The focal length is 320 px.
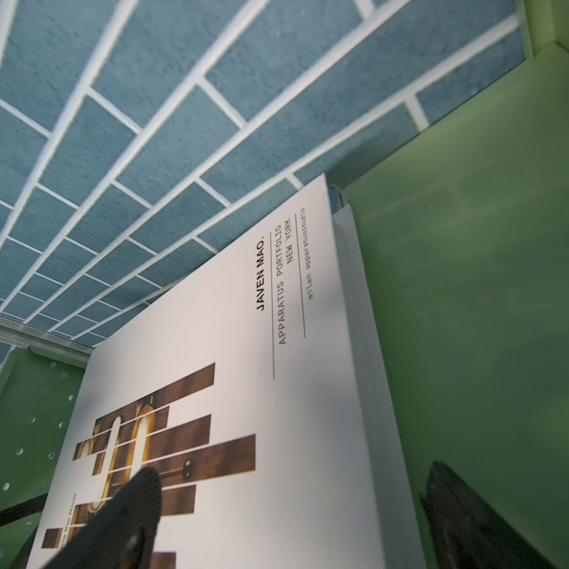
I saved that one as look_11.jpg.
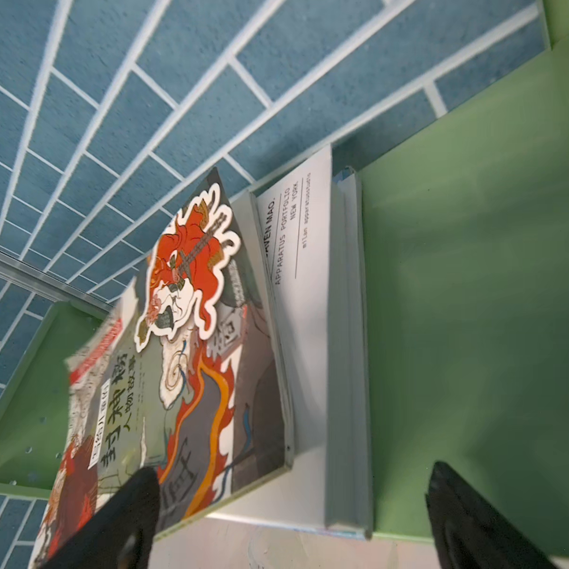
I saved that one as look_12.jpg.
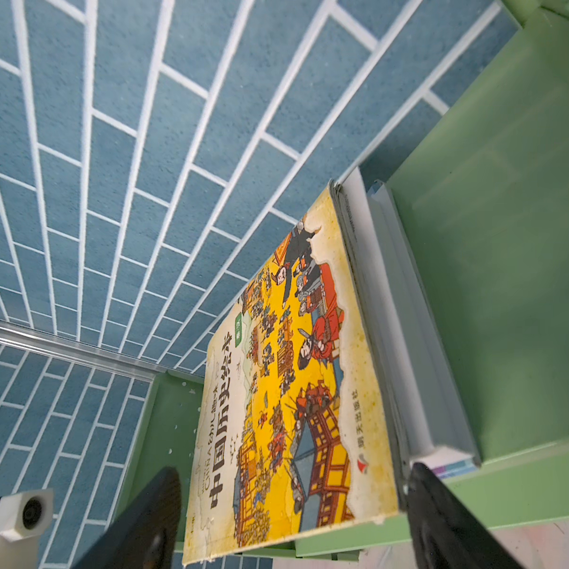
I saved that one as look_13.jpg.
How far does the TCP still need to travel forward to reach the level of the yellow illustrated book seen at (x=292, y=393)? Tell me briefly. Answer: 8.5 centimetres more.
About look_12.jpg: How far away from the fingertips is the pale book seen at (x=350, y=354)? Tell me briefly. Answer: It's 5.8 centimetres.
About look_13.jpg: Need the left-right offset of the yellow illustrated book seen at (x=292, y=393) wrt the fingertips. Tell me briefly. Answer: 0.4 centimetres right to line up with the yellow illustrated book seen at (x=292, y=393).
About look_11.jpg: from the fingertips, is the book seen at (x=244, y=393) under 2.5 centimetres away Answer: Nope
